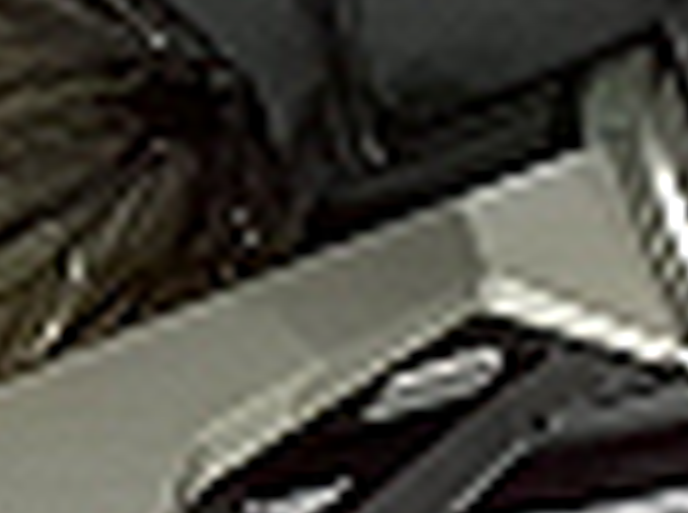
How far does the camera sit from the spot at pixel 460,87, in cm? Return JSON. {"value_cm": 46.8}
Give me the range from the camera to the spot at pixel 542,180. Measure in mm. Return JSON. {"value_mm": 306}
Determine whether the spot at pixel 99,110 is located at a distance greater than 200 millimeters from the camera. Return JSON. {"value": true}
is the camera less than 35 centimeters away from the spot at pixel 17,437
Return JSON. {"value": true}
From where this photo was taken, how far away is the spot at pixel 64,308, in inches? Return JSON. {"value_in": 12.4}
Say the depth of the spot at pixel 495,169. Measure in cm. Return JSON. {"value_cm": 36.4}
